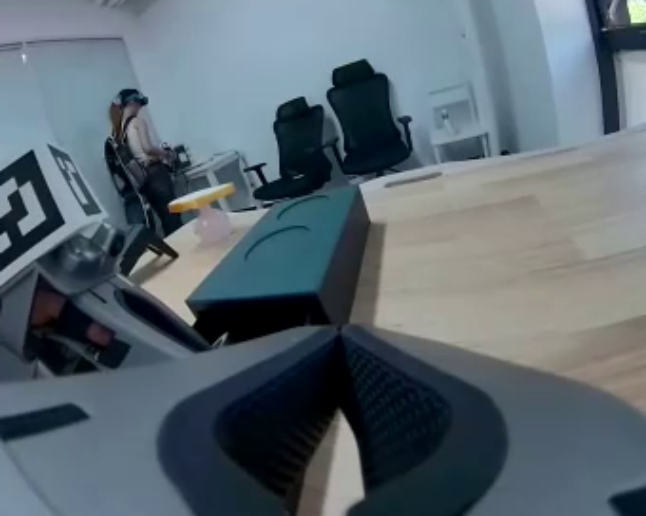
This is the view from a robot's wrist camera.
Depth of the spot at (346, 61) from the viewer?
Roughly 2006 mm
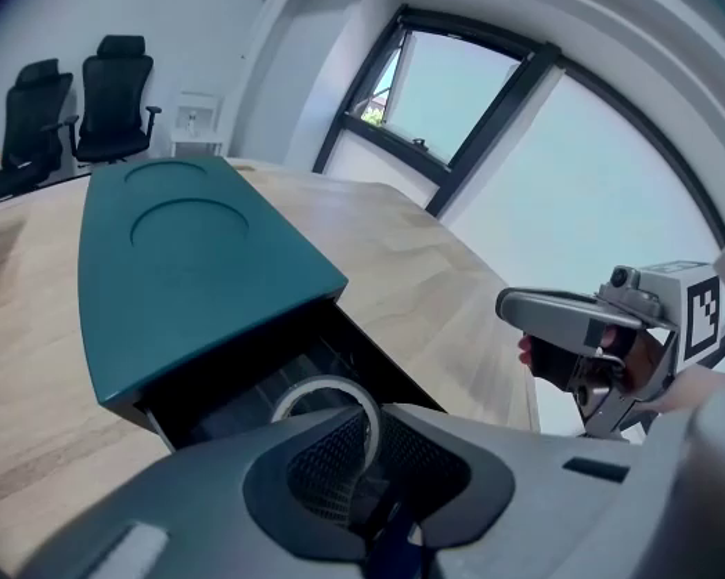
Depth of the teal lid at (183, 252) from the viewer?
Roughly 105 mm
